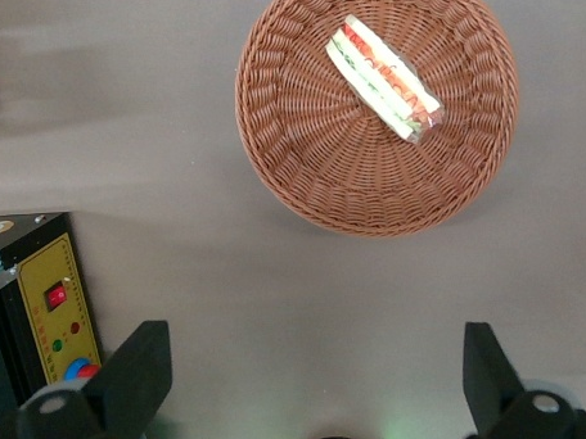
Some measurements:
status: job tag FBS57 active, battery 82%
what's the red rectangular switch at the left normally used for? It's normally used to turn equipment on or off.
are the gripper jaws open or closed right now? The jaws are open, with a wide gap between them.
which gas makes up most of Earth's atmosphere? Nitrogen
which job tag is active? The active job tag is FBS57.
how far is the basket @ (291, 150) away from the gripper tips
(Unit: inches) About 16.7 inches.
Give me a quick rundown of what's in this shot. A wrapped sandwich sits in a round wicker basket on a grey surface, with dark gripper jaws at the bottom and part of a black and yellow box at the left.
